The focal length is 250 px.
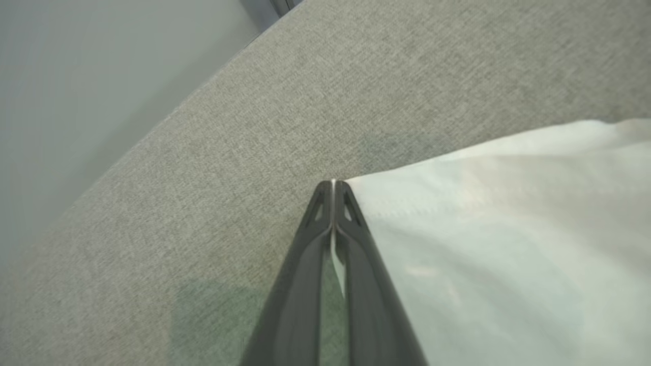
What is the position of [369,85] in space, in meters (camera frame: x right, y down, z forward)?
(0.019, -0.039, 0.109)

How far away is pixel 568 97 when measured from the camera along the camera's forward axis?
9.0 cm

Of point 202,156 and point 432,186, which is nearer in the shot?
point 432,186

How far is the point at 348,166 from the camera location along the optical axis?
102 mm

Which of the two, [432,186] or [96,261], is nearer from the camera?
[432,186]

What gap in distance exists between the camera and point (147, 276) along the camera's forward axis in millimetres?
112

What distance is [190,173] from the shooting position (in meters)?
0.12

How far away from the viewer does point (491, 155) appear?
0.313 ft

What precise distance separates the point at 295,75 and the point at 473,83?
0.08 m

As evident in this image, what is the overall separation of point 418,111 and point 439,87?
0.044 feet

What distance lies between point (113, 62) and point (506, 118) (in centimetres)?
41.2

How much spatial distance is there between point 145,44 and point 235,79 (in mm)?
285

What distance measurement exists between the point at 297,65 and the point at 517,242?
0.12 m

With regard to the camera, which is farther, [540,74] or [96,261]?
[96,261]

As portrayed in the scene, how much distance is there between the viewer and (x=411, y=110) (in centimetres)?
10.2

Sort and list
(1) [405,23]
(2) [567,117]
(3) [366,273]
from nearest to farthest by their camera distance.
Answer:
(3) [366,273] < (2) [567,117] < (1) [405,23]

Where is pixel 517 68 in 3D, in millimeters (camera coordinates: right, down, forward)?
(76, -42, 96)

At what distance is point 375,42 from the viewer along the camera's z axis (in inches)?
4.51

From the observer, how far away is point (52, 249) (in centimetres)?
13.4

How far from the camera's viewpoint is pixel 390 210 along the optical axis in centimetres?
9.9

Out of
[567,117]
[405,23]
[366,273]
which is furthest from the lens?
[405,23]

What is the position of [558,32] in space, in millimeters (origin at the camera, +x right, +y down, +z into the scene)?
(94, -57, 96)

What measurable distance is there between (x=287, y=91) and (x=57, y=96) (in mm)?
340
